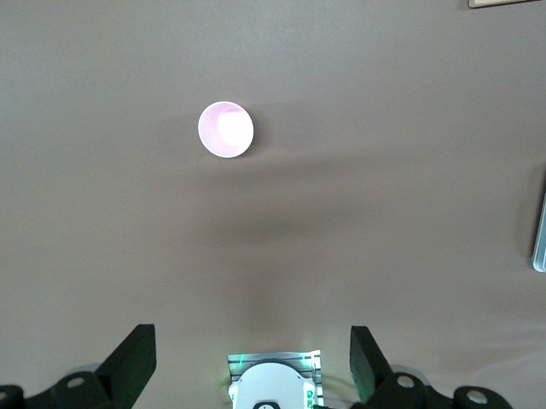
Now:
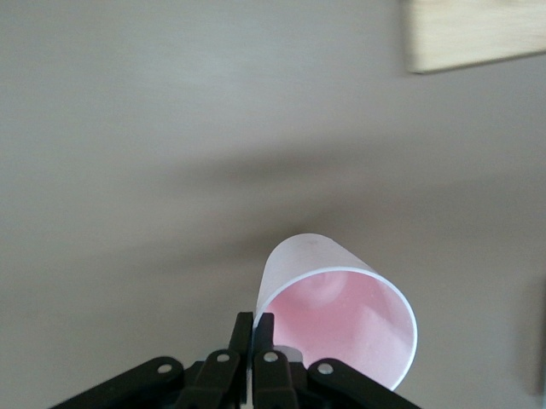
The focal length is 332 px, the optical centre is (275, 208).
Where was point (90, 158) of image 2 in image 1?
[256, 49]
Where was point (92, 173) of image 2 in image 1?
[256, 60]
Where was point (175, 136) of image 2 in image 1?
[311, 39]
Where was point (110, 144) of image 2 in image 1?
[270, 41]
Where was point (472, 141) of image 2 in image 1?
[507, 56]
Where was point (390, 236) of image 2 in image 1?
[441, 121]
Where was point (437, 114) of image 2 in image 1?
[485, 35]
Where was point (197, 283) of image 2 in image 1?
[309, 143]
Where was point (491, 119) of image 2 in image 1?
[524, 40]
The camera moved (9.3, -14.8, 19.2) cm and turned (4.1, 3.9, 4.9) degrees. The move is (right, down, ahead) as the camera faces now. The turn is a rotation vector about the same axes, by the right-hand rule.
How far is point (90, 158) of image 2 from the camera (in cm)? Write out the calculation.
Same point in image 1: (256, 49)
Lens distortion: small
Corrected for the turn = (256, 49) rotated by (-4.1, -3.9, -4.9) degrees = (222, 79)
Shift in x = 222 - 90 = 132 px
Pixels from centre = 222 - 275 = -53 px
Depth = (focal length × move right - pixels from centre × move ahead) / shift = (332 × 9.3 - (-53) × 19.2) / 132 = (3087.6 - (-1017.6)) / 132 = 4105.2 / 132 = 31.1 cm
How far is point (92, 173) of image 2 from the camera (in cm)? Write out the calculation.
Same point in image 1: (256, 60)
Lens distortion: small
Corrected for the turn = (256, 60) rotated by (-4.1, -3.9, -4.9) degrees = (223, 90)
Shift in x = 223 - 92 = 131 px
Pixels from centre = 223 - 275 = -52 px
Depth = (focal length × move right - pixels from centre × move ahead) / shift = (332 × 9.3 - (-52) × 19.2) / 131 = (3087.6 - (-998.4)) / 131 = 4086 / 131 = 31.2 cm
